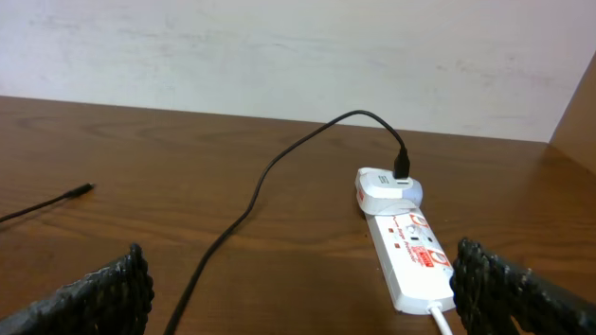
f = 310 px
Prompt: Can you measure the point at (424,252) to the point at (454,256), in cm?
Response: about 6.1 cm

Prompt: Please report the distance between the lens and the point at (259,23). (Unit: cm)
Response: about 52.8 cm

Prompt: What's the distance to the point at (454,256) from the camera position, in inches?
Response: about 13.3 in

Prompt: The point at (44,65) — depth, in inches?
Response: about 22.0 in

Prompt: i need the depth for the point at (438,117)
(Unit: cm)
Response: about 62.2 cm

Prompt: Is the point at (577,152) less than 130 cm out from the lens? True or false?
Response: true

